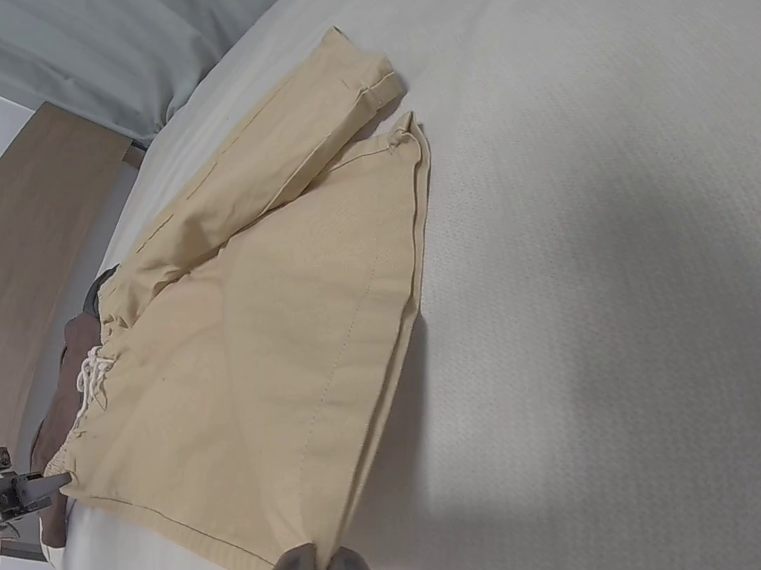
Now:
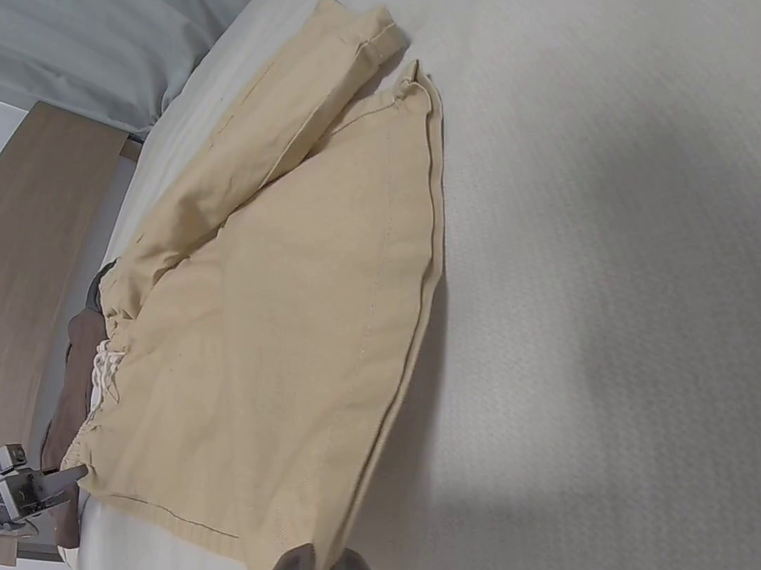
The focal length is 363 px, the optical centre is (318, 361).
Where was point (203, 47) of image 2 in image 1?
[210, 60]
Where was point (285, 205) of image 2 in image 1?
[285, 237]
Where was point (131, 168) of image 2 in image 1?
[132, 175]
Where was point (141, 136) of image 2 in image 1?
[144, 143]
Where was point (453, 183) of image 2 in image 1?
[435, 231]
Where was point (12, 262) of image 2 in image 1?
[11, 261]
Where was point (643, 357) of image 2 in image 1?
[581, 394]
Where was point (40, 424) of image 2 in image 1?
[31, 424]
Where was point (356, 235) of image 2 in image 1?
[347, 272]
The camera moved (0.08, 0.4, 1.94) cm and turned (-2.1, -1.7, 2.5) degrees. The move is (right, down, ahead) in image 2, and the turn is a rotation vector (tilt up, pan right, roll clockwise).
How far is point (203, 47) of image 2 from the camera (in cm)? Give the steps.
Same point in image 1: (210, 60)
Lens distortion: too large to triangulate
Depth by eye ≈ 90.1 cm
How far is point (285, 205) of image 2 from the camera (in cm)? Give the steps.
Same point in image 1: (285, 237)
Lens distortion: too large to triangulate
Depth by eye ≈ 18.0 cm
